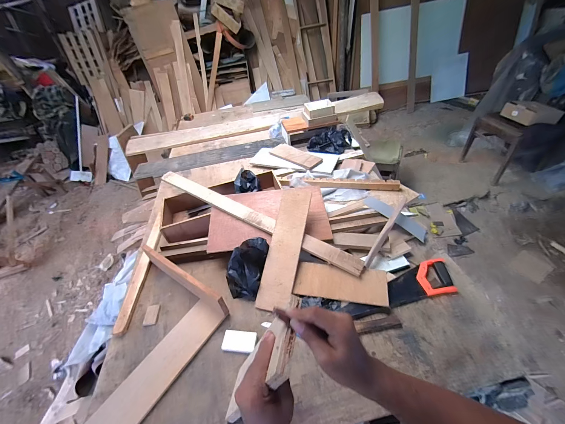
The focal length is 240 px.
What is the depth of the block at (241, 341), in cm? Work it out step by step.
Edges: (222, 340), (255, 343)
Real span ≈ 10.2 cm
Span in the image = √((255 - 222)² + (343 - 340)²) = 33 px
Distance = focal length × real span / span in the image = 240 × 10.2 / 33 = 74.2 cm
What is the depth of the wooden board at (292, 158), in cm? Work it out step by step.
Edges: (275, 147), (317, 165)
Real span ≈ 27.4 cm
Span in the image = √((317 - 275)² + (165 - 147)²) = 46 px
Distance = focal length × real span / span in the image = 240 × 27.4 / 46 = 143.0 cm
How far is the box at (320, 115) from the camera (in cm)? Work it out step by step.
Edges: (302, 117), (335, 110)
Real span ≈ 21.7 cm
Span in the image = √((335 - 302)² + (117 - 110)²) = 34 px
Distance = focal length × real span / span in the image = 240 × 21.7 / 34 = 153.2 cm
